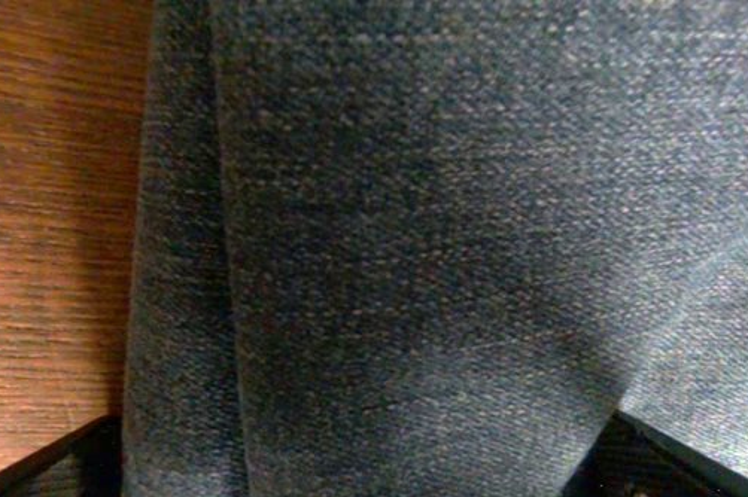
Query: side-to-side offset of the grey cloth at (519, 180) from fingertips
(in cm) Use a full sentence.
Result: Laterally, the grey cloth at (519, 180) lies away from the gripper tips by 2.5 cm to the right.
